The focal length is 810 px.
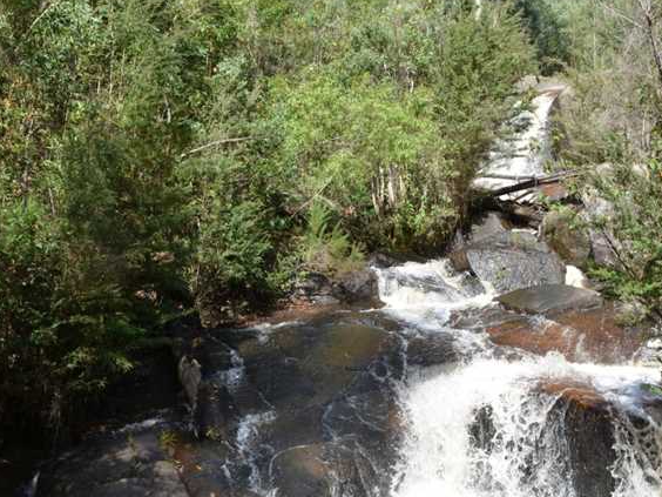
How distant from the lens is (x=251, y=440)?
9.06 m

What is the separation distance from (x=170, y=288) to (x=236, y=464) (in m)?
3.45

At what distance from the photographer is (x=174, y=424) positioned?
364 inches

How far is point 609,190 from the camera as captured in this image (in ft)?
21.7

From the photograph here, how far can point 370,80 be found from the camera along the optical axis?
1860 centimetres

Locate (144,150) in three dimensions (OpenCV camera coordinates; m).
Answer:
(-2.30, -1.21, 10.18)

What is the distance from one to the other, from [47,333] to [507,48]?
12.0 metres

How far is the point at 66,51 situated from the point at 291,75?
26.7ft

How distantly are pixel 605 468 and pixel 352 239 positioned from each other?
8543mm

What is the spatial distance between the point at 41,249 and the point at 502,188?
11055 mm

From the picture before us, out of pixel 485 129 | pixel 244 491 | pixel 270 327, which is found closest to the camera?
pixel 244 491

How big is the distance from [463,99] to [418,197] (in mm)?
2223

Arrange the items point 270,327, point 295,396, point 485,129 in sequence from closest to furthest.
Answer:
point 295,396
point 270,327
point 485,129

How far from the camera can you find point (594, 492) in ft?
26.8

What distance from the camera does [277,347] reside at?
11.6 metres

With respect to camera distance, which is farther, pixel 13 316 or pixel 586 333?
pixel 586 333

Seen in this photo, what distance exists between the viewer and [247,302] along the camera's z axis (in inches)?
527

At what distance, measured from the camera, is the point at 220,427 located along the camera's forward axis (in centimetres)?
922

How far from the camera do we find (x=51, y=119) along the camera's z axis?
10587 mm

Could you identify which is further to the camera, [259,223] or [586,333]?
[259,223]

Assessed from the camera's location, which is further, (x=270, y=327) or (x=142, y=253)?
(x=270, y=327)

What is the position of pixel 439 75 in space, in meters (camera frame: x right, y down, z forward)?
(2.29, -3.63, 16.97)

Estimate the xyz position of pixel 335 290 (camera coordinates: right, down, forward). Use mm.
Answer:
(76, 745, 14240)
